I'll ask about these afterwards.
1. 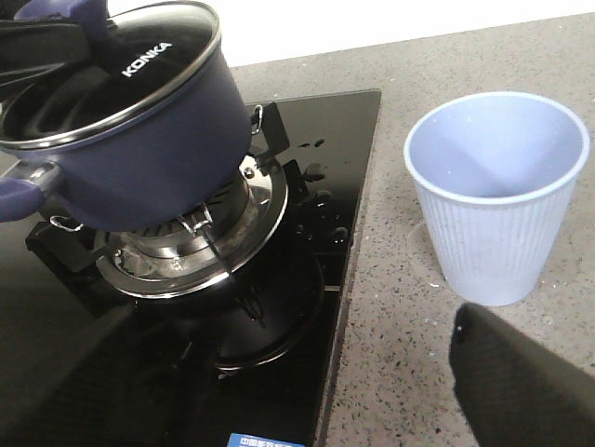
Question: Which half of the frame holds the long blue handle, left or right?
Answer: Left.

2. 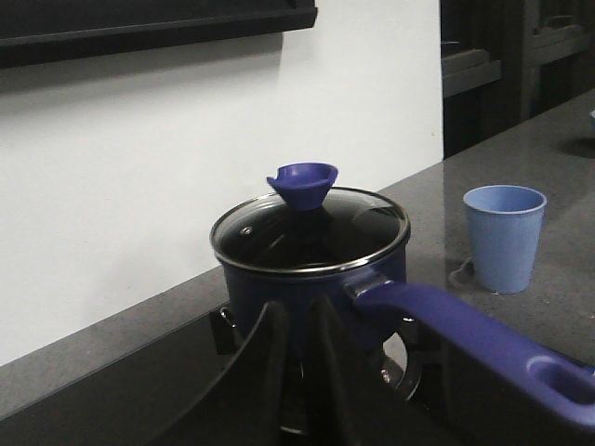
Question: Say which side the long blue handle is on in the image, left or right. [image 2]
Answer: Right.

